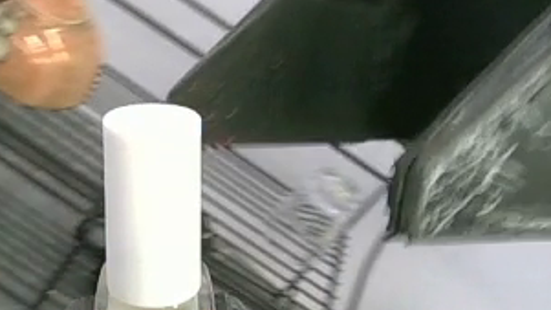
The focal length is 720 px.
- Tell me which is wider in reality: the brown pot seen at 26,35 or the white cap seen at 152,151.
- the brown pot
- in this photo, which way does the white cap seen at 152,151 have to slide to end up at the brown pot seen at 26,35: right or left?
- left
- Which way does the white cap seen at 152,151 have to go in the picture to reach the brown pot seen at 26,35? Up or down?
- up
